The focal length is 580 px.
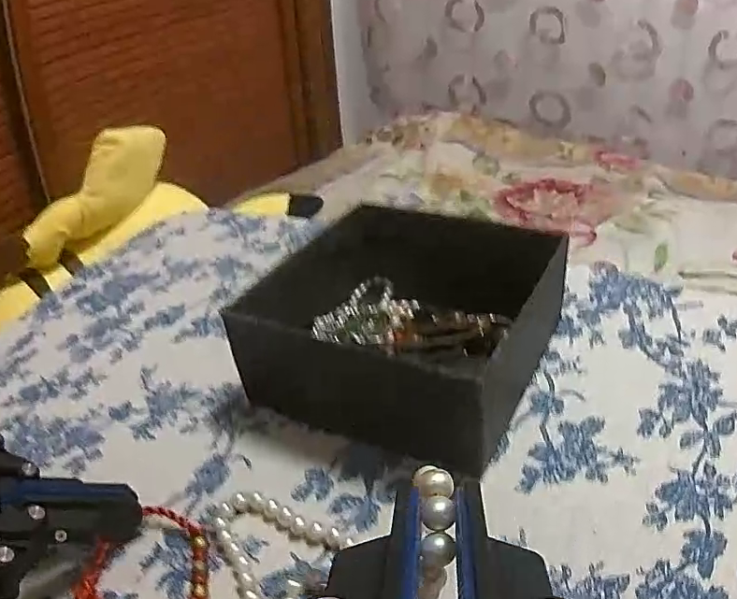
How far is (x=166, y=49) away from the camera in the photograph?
3.338 feet

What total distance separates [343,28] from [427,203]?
141.8 centimetres

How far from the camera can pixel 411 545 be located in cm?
9.1

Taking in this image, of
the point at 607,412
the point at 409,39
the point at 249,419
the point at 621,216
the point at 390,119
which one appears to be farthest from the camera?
the point at 390,119

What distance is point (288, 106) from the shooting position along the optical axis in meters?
1.390

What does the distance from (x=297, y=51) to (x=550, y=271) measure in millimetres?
1284

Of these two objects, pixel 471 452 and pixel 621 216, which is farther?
pixel 621 216

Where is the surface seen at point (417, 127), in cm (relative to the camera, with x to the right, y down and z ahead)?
(11.8, -44.4, 143.6)

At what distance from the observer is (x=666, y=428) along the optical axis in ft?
0.783

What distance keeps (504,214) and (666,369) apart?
2.820 feet

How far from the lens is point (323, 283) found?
0.327 m

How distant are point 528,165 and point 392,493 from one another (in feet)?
4.007

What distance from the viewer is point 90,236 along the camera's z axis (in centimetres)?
70.3

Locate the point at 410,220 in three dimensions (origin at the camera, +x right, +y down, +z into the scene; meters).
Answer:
(0.024, -0.046, 0.333)

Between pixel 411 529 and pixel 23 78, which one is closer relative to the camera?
pixel 411 529

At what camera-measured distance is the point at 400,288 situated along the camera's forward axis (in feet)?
1.167

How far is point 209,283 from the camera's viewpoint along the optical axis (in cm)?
40.7

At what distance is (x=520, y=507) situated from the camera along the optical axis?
0.709 feet

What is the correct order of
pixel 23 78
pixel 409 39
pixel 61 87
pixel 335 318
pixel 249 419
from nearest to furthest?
pixel 249 419, pixel 335 318, pixel 23 78, pixel 61 87, pixel 409 39

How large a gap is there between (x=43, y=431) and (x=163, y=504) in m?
0.111

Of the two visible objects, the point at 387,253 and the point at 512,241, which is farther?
the point at 387,253

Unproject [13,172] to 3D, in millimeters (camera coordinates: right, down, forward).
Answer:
(-608, -228, 833)

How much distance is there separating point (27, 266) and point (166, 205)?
212 mm
